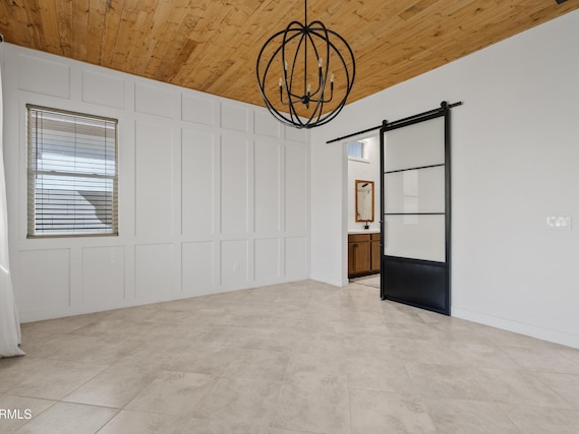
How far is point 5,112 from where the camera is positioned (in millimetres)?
3286

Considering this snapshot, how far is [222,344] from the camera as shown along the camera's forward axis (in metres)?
2.88

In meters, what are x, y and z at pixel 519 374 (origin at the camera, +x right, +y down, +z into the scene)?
(1.75, 1.20, 2.36)

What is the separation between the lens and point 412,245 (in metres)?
4.16

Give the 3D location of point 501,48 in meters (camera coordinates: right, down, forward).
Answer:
(2.24, -1.79, 3.28)

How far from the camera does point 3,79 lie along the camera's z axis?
328cm

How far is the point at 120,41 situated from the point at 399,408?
4.18 metres

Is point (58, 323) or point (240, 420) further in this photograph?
point (58, 323)

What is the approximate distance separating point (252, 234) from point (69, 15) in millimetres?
3463

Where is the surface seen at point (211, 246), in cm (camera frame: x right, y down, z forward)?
(-121, 46, 468)

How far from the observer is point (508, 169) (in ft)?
10.7

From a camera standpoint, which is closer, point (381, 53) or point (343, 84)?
point (381, 53)

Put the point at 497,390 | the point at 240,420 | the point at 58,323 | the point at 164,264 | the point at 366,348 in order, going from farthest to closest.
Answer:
the point at 164,264 → the point at 58,323 → the point at 366,348 → the point at 497,390 → the point at 240,420

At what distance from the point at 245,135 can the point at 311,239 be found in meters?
2.24

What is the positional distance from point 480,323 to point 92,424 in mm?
3705

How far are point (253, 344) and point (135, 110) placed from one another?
3361mm

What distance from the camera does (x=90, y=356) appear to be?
260 cm

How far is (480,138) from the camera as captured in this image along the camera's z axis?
11.4 ft

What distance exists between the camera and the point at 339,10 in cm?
273

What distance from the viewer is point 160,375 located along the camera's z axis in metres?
2.30

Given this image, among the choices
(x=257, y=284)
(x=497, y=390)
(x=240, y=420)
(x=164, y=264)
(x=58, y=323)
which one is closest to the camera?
(x=240, y=420)

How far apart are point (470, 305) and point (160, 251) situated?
3994mm

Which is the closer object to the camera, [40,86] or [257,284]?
[40,86]
